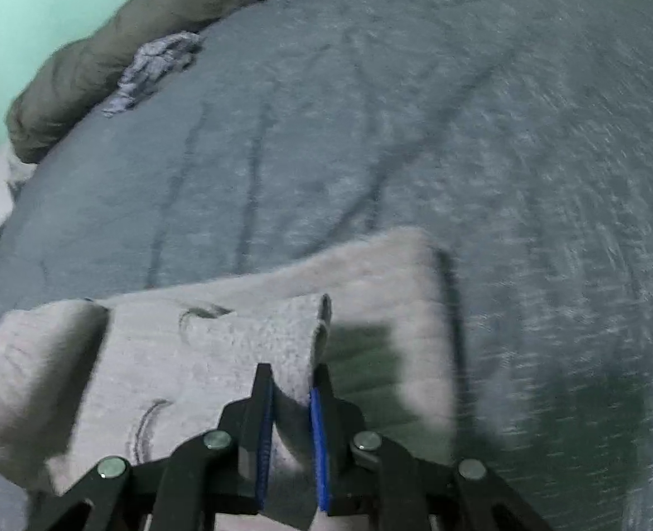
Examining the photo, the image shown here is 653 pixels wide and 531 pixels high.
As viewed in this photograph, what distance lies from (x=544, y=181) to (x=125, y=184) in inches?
18.85

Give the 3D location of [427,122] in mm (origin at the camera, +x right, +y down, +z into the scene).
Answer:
(80, -112, 245)

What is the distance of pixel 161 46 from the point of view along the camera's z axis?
56.6 cm

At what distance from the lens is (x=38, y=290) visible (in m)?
0.412

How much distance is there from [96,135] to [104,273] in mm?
508

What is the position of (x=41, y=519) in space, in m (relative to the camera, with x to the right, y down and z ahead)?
(-0.054, 0.049, 0.035)

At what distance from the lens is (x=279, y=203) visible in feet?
0.869

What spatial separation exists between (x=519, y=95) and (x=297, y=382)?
27.1 cm

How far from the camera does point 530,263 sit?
0.558 feet

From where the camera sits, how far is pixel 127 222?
35.8cm

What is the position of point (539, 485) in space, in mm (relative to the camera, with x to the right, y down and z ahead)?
(105, 100, 115)

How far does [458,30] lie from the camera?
294 millimetres

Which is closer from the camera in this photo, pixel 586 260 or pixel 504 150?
pixel 586 260

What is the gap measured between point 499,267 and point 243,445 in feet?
0.536

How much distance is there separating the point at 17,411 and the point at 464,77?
0.467 meters

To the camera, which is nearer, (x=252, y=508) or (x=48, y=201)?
(x=252, y=508)

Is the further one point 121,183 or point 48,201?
point 48,201

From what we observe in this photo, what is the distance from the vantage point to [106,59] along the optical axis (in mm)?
642

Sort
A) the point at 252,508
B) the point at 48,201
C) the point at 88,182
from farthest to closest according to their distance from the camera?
the point at 48,201, the point at 88,182, the point at 252,508

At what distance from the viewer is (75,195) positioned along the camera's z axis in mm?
508

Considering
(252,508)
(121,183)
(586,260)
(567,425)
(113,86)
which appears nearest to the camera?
(252,508)

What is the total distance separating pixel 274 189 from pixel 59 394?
25.0cm

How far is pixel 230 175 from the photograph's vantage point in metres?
0.311
